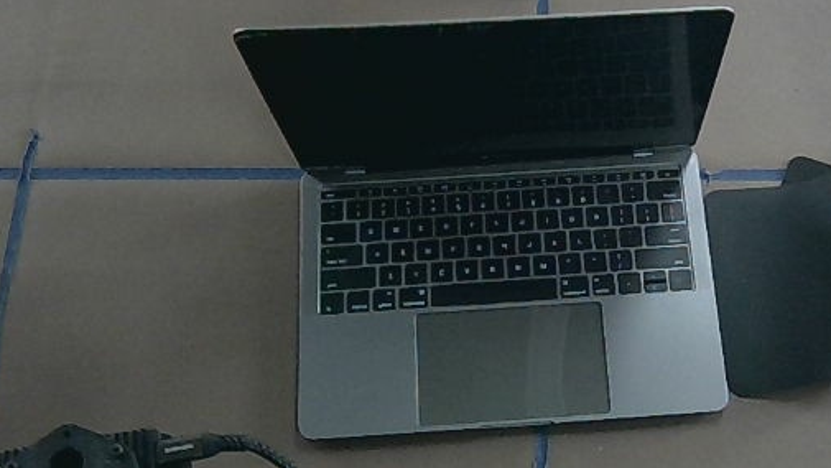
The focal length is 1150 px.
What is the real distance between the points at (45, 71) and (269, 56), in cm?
18.2
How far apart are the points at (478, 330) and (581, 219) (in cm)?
11.7
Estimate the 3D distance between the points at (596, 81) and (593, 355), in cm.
22.1
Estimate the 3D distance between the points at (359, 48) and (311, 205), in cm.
13.0
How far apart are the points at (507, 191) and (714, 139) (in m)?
0.170
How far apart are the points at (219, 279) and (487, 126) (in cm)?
23.5
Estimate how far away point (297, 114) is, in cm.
90.7
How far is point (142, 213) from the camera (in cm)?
88.8
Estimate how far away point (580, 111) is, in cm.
89.8
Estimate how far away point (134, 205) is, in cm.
89.0
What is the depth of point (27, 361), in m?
0.839
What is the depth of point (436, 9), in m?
0.952
